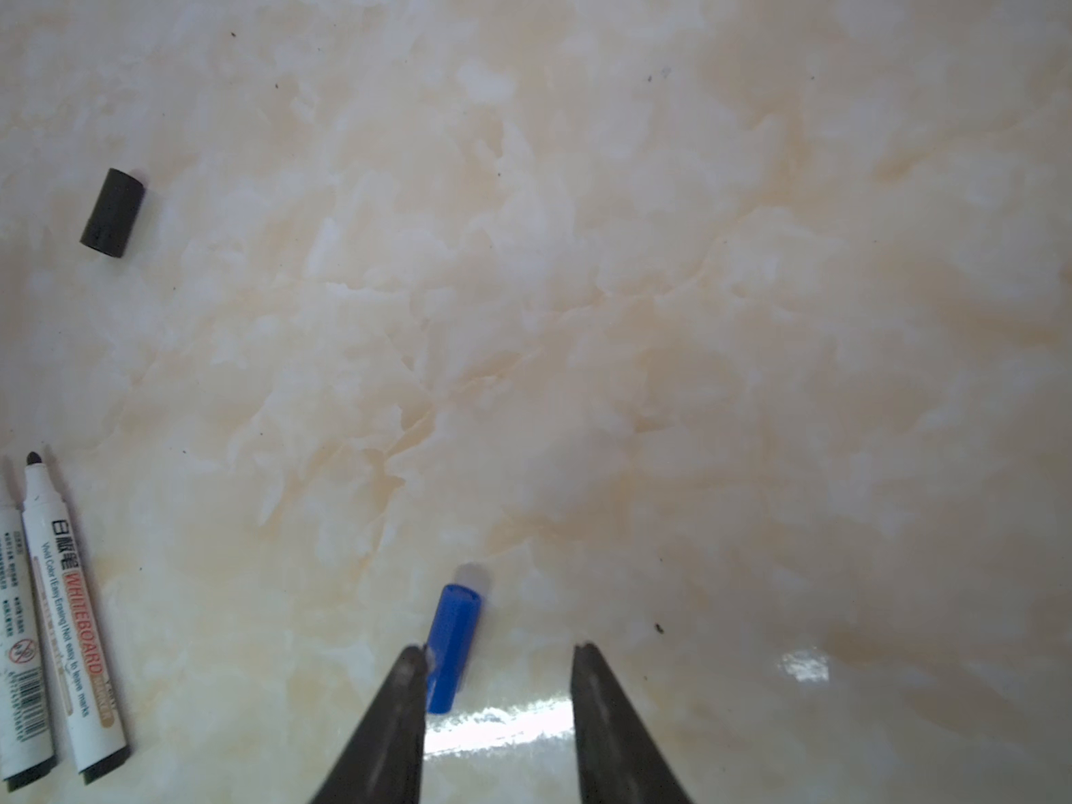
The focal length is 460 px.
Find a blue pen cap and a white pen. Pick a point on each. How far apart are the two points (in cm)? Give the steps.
Blue pen cap: at (462, 601), depth ≈ 14.6 cm
White pen: at (98, 740), depth ≈ 17.0 cm
Difference in the image plane ≈ 14.9 cm
Depth difference = 17.0 − 14.6 = 2.4 cm
Distance = √(difference in the image plane² + depth difference²) = √(14.9² + 2.4²) = 15.1 cm
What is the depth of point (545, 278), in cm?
16.4
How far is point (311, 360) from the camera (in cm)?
18.2
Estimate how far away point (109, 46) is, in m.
0.231
